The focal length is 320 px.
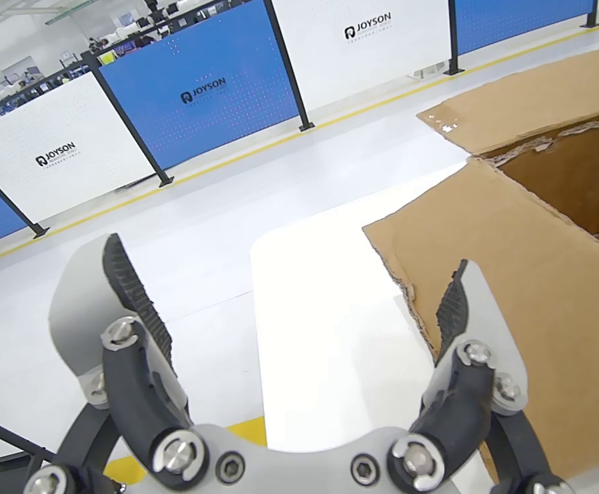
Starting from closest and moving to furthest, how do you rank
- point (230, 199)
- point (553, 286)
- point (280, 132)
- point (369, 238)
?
point (553, 286)
point (369, 238)
point (230, 199)
point (280, 132)

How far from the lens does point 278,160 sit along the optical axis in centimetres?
245.4

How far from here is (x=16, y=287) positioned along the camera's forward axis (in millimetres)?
2191

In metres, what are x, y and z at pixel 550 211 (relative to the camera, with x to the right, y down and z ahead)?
(0.175, -0.025, 0.218)

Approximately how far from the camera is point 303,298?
1.426 feet

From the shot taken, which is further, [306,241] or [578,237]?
[306,241]

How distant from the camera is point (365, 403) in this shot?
1.023 ft

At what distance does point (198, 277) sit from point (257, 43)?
6.136ft

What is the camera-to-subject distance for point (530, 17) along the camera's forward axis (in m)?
2.566

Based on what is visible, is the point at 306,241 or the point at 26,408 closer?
the point at 306,241

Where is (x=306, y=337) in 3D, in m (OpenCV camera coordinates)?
(0.009, 0.110, 0.387)

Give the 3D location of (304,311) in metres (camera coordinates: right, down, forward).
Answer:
(0.006, 0.084, 0.417)

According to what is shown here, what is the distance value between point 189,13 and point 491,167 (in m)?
2.931

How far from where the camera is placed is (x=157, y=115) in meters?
2.552

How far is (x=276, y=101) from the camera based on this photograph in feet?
8.724

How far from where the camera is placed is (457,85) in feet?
8.324

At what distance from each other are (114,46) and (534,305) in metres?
3.175

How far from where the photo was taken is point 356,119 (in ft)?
8.585

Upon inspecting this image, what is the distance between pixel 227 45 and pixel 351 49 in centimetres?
97.8

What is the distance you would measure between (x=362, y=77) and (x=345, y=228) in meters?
2.594

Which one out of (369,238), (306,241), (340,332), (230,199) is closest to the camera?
(369,238)

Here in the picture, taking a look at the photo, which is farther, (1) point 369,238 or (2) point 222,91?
(2) point 222,91

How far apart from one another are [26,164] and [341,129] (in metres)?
2.625
